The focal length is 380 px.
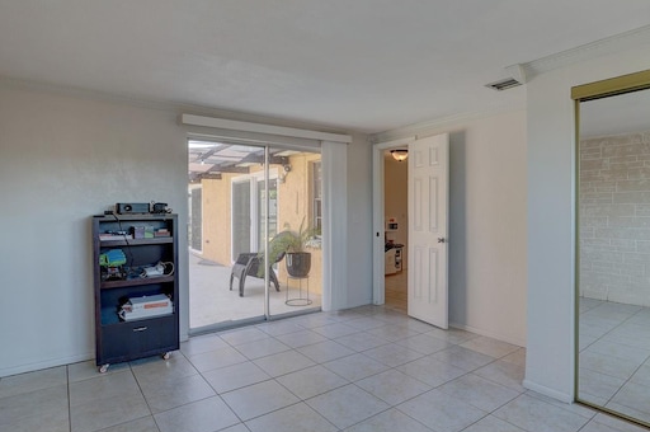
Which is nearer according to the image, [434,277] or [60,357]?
[60,357]

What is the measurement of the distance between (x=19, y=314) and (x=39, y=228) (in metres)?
0.71

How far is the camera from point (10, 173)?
3.16m

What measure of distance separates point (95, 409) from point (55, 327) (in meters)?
1.08

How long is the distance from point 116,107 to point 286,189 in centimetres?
208

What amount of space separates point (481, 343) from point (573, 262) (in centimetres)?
154

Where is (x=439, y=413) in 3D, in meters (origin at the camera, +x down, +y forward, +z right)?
(1.30, 2.52, 0.76)

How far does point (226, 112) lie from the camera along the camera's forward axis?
407cm

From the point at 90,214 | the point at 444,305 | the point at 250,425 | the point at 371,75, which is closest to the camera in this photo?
the point at 250,425

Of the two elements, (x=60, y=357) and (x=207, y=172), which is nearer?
(x=60, y=357)

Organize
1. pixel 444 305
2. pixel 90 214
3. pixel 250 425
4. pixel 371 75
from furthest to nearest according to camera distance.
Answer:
pixel 444 305 > pixel 90 214 > pixel 371 75 > pixel 250 425

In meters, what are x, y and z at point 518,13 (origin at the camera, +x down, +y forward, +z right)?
(-1.07, 1.97, 1.03)

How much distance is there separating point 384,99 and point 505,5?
5.60ft

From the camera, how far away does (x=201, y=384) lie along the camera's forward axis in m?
3.00

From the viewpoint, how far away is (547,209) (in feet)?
8.81

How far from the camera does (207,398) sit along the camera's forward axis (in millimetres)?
2779

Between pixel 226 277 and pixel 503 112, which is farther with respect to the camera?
pixel 226 277

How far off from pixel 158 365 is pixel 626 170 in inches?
154

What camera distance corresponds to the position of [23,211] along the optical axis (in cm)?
321

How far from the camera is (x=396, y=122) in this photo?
454cm

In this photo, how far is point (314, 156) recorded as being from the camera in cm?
508

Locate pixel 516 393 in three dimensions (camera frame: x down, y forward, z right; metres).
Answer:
(1.29, 2.78, 1.40)

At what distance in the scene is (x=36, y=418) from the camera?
2.55 metres
